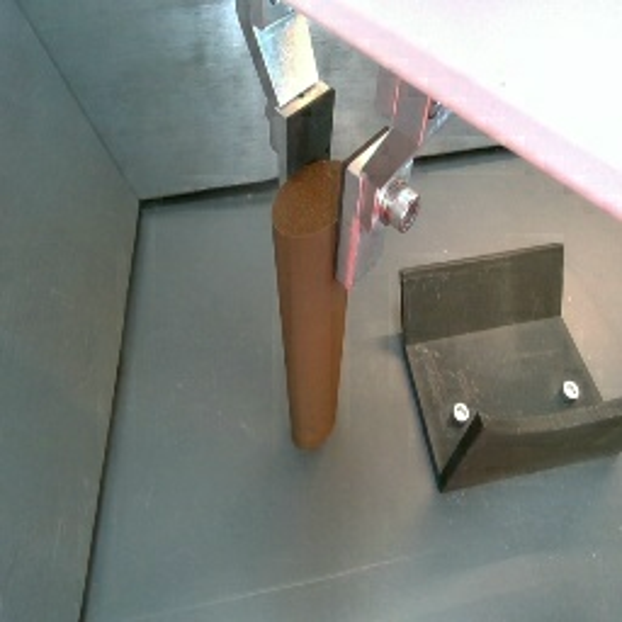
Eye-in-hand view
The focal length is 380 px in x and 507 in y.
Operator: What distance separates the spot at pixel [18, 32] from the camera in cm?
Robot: 30.9 cm
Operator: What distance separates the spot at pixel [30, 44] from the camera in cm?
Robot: 31.3 cm
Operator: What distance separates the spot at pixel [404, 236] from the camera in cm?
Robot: 32.6 cm
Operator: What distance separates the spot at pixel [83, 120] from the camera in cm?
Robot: 32.8 cm
